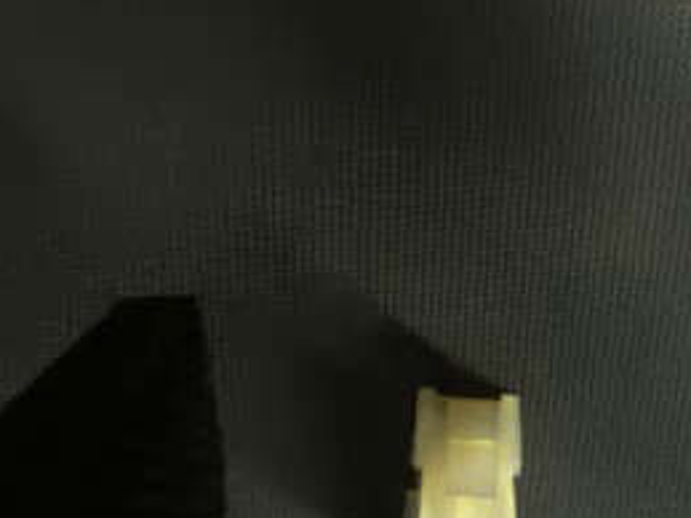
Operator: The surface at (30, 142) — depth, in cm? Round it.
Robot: about 18 centimeters
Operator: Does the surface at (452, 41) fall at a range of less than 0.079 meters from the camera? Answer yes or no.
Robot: no
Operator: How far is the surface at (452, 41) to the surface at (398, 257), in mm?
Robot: about 26 millimeters
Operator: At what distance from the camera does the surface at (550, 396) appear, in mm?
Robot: about 189 millimeters
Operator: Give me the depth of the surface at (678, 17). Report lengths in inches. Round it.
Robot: about 7 inches
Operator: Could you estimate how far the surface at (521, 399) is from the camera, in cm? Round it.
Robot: about 19 centimeters
